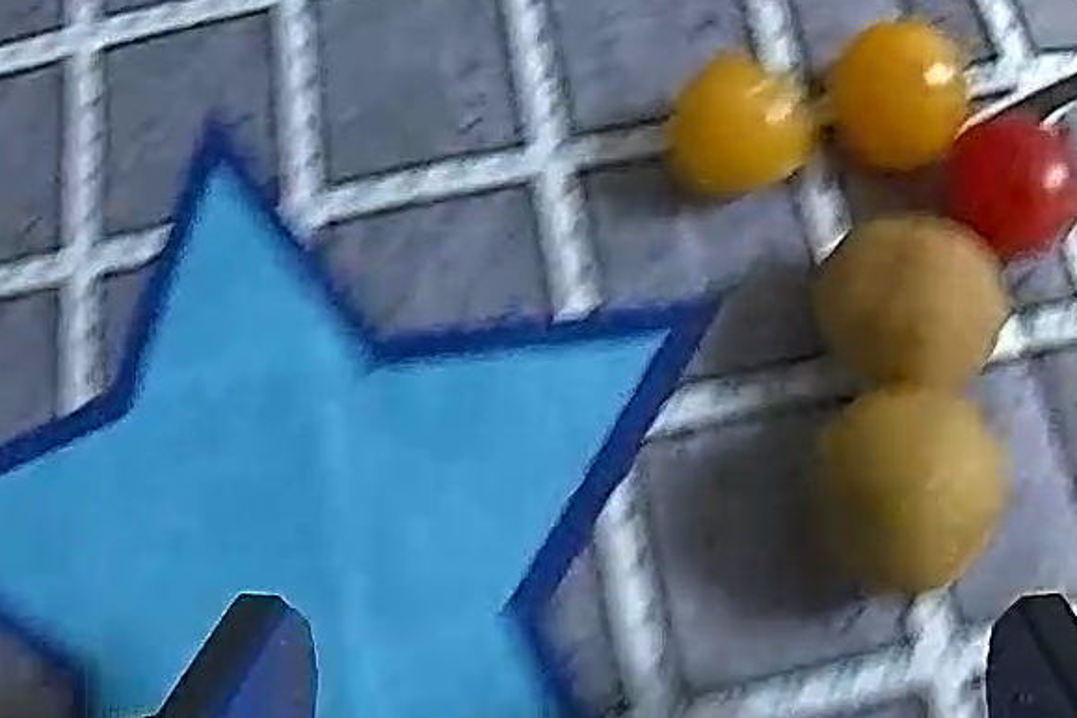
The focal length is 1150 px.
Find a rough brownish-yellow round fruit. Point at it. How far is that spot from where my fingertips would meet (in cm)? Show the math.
Where the fingertips would meet: pixel (647, 606), depth ≈ 13.1 cm
Rough brownish-yellow round fruit: pixel (912, 302), depth ≈ 14.6 cm
Forward = object depth - fingertip depth = 14.6 - 13.1 = 1.5 cm
Right of the fingertips ≈ 3.4 cm
Down from the fingertips ≈ -3.5 cm
Total distance = √(forward² + right² + down²) = √(1.5² + 3.4² + (-3.5)²) = 5.1 cm
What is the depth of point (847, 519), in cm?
13.8
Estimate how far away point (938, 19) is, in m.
0.184
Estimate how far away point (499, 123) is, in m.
0.178
